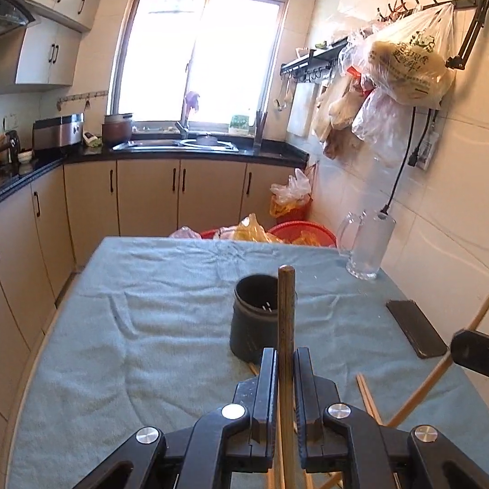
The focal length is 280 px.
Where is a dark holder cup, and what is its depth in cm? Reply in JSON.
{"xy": [254, 328], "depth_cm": 34.4}
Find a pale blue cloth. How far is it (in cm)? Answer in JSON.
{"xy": [135, 353], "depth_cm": 34.1}
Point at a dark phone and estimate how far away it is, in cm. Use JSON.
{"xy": [420, 333], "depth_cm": 50.0}
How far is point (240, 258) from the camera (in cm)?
60.9
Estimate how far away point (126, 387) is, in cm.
29.2
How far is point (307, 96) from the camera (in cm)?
140.0
